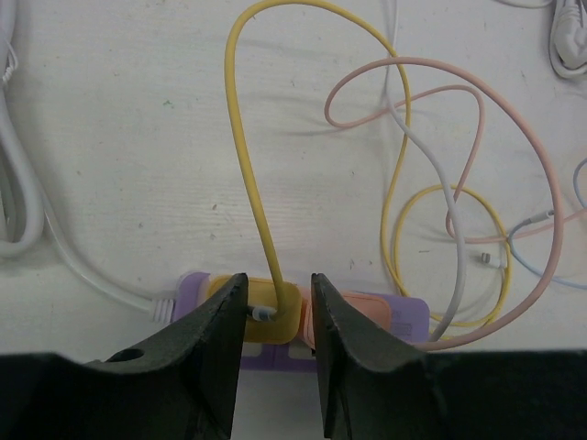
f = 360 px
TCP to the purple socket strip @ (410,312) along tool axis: 0.025 meters.
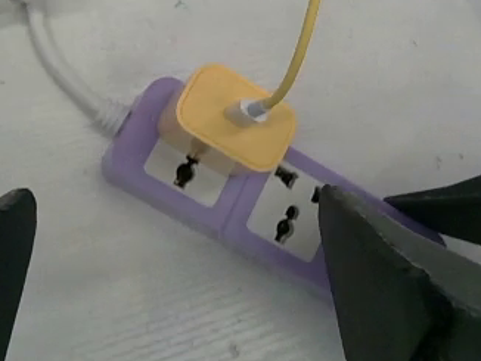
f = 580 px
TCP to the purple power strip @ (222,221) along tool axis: 0.043 meters.
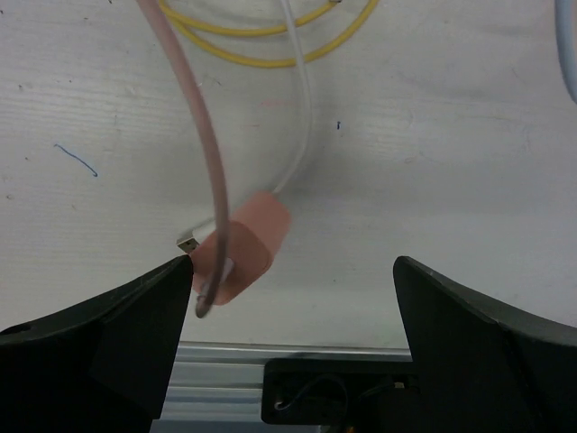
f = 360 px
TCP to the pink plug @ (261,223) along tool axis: 0.020 meters.
